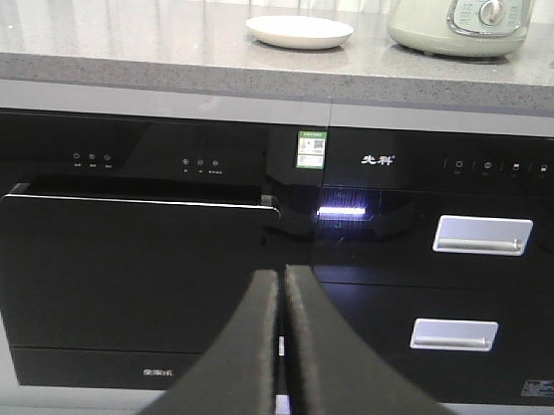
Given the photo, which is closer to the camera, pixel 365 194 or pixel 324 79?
pixel 324 79

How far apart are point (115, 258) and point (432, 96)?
614mm

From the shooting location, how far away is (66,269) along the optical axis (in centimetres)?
92.5

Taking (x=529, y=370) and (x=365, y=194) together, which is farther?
(x=529, y=370)

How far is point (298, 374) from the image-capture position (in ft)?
0.30

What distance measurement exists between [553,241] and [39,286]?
3.082 ft

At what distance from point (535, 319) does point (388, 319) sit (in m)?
0.28

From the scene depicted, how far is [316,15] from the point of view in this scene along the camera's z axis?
117.2 cm

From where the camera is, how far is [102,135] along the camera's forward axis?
30.60 inches

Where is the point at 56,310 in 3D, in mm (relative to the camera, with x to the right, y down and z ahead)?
(-427, 198, 979)

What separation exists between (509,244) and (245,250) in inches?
18.45

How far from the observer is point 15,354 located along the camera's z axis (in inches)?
41.18

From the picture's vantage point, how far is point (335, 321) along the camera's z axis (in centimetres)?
9.3

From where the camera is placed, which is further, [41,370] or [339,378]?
[41,370]

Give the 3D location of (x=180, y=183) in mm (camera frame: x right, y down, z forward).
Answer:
(-160, -40, 824)

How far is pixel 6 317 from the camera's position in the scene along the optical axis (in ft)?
3.27

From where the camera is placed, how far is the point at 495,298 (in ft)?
3.12

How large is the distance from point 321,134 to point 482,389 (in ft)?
2.26

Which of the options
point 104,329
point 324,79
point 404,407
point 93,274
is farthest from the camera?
point 104,329

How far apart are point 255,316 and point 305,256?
0.81 meters

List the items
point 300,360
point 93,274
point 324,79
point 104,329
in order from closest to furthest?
point 300,360 < point 324,79 < point 93,274 < point 104,329

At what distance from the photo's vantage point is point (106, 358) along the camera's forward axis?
1.05 m

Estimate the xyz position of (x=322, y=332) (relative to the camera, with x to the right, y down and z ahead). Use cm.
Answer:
(0.8, 2.2, 8.8)
